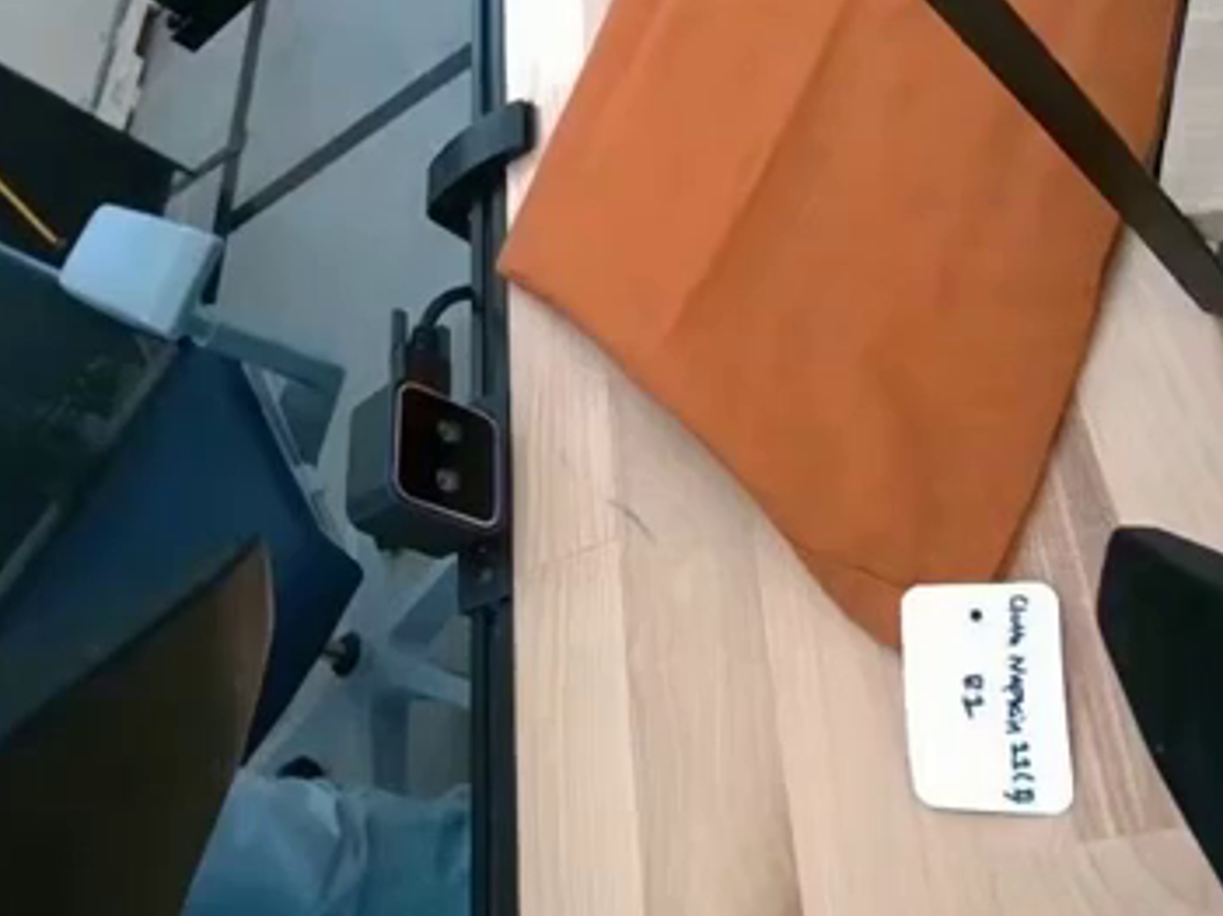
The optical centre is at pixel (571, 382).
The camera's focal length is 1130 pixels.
camera frame is x forward, y right, z up. where is the white label, in cm?
(25.0, 9.1, -6.9)
